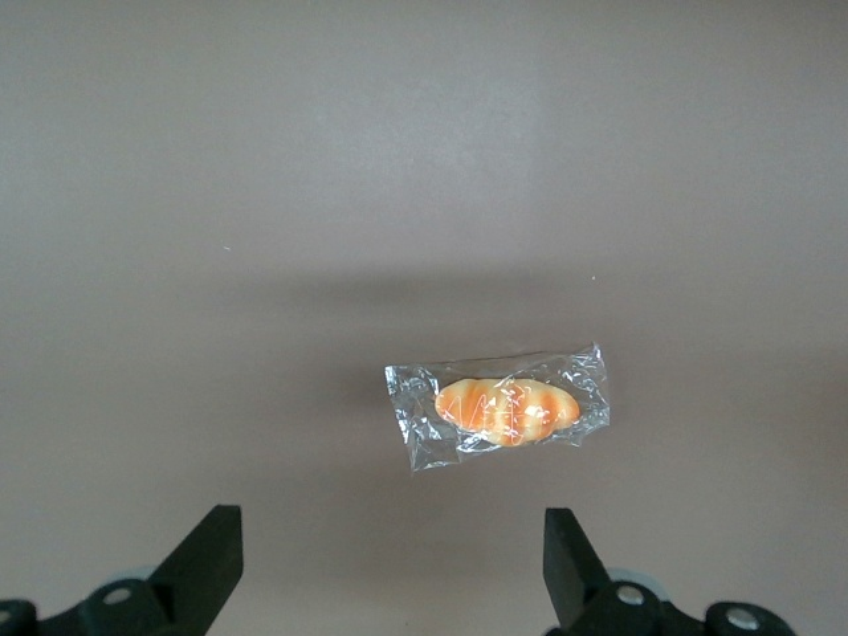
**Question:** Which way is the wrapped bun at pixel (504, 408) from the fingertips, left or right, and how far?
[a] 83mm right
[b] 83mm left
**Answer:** [a] 83mm right

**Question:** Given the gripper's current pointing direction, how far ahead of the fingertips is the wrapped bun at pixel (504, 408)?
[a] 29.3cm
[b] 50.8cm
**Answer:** [a] 29.3cm

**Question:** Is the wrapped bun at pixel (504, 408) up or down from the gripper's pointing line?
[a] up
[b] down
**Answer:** [b] down

